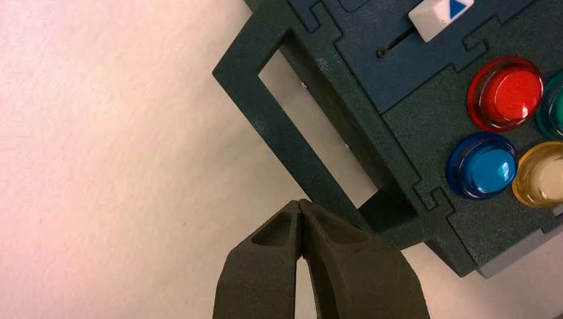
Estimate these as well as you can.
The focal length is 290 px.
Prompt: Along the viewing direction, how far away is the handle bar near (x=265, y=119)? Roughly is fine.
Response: around 12 centimeters

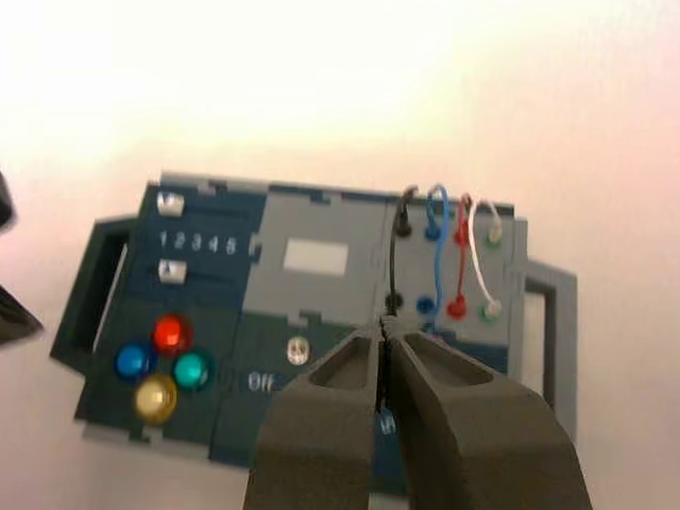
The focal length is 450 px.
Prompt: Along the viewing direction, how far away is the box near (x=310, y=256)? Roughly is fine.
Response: around 35 centimeters

